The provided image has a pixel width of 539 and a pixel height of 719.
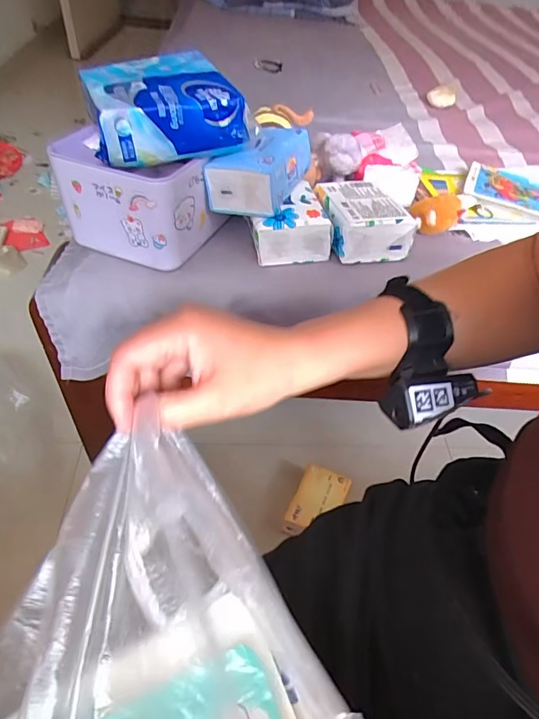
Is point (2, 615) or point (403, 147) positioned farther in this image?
point (2, 615)

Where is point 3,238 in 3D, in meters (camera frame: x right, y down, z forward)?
(-0.810, -0.369, 1.378)

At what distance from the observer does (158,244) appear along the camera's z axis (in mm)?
530

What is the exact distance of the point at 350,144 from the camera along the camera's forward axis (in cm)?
66.6

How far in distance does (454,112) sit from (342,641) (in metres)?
1.10

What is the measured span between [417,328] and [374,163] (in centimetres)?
45.3

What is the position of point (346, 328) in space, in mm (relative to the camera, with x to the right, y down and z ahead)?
(55, -22, 322)

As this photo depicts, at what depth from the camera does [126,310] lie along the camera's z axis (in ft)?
1.85

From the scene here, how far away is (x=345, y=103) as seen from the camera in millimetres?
964

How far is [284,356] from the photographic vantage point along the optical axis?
300mm

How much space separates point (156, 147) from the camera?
0.48m

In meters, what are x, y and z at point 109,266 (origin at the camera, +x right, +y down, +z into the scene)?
(-0.200, -0.116, 0.567)

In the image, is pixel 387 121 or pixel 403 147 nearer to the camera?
pixel 403 147

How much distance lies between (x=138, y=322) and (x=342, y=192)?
31.7 cm

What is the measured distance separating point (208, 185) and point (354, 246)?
0.19 meters

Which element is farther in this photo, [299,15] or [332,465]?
[299,15]

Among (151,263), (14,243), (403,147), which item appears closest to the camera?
(151,263)

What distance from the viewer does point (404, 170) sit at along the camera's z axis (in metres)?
0.68

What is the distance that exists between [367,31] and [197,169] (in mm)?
1276

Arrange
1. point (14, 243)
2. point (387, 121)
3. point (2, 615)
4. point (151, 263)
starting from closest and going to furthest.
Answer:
point (151, 263) → point (2, 615) → point (387, 121) → point (14, 243)

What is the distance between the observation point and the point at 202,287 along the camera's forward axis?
1.835 ft

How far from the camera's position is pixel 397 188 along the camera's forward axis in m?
0.70

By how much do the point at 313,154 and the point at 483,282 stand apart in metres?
0.48
